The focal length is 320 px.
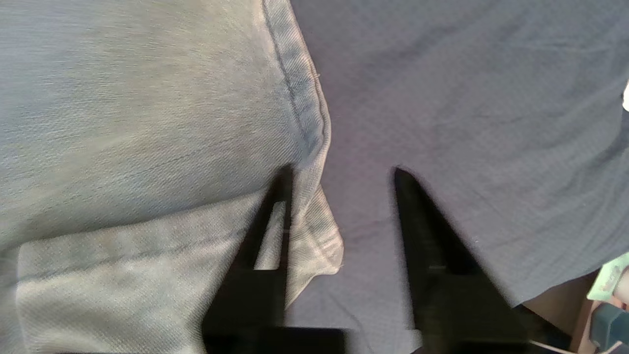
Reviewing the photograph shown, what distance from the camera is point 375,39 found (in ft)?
0.66

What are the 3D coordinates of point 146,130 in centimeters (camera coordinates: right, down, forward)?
(-8.7, -2.5, 16.1)

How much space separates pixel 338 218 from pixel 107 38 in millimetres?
176

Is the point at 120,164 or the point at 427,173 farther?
the point at 427,173

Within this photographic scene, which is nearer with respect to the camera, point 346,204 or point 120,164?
point 120,164

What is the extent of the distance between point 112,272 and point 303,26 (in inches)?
6.67

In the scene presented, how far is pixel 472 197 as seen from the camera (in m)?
0.28

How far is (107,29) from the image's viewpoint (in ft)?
0.47

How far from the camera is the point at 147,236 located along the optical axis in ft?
0.56

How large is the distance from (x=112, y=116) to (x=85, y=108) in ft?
0.04

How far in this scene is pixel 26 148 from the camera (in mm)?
147

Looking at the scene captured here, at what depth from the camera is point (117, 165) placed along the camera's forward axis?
16.0 cm

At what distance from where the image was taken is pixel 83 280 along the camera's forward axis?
0.16m

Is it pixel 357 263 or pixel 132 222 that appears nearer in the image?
pixel 132 222

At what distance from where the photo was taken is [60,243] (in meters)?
0.16

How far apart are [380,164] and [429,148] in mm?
43

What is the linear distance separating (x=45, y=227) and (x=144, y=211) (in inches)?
1.76

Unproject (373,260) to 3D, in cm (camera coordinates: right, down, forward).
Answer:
(4.8, 6.9, 26.6)

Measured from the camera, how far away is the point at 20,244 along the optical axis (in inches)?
6.13

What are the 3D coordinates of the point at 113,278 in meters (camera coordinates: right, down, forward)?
(-0.107, 0.053, 0.165)

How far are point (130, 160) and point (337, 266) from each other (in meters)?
0.16
